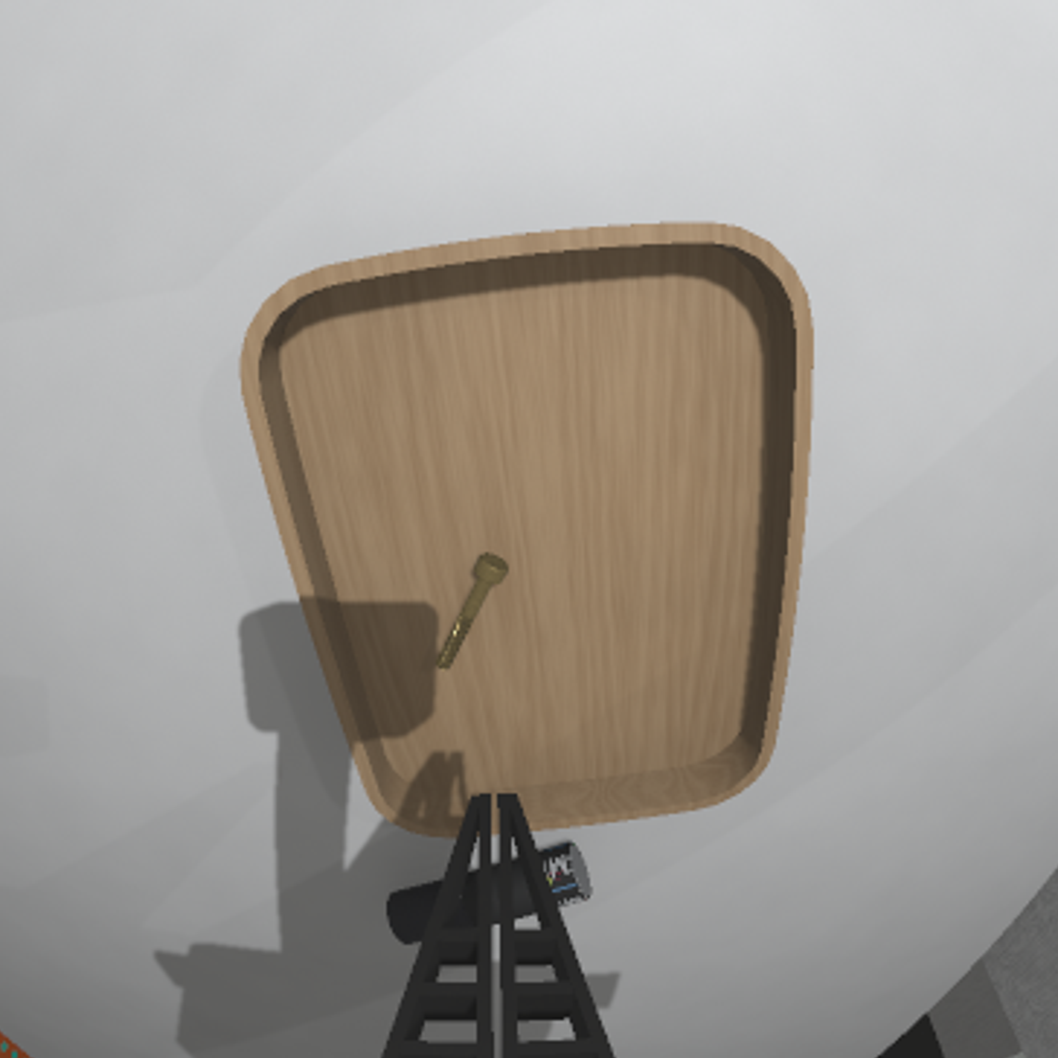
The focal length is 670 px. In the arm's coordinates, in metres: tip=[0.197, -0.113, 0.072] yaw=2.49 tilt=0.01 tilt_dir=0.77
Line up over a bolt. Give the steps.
Bolt: at (472, 606)
Where the gripper would land: (492, 607)
Offset right in the image ~ -0.005 m
Offset up in the image ~ 0.005 m
Image right, in the arm's axes = (cos(yaw), sin(yaw)) = (cos(2.49), sin(2.49)) = (-0.795, 0.606)
Image up, in the arm's axes = (-sin(yaw), cos(yaw)) = (-0.606, -0.795)
Move = offset right * image right + offset up * image up = -0.005 * (-0.795, 0.606) + 0.005 * (-0.606, -0.795) = (0.001, -0.007) m
Target = tip + move = (0.197, -0.113) + (0.001, -0.007) = (0.198, -0.120) m
Distance to move = sqrt(0.001**2 + (-0.007)**2) = 0.007 m
Lined up to begin with (within 0.02 m)? 0.007 < 0.02, so yes
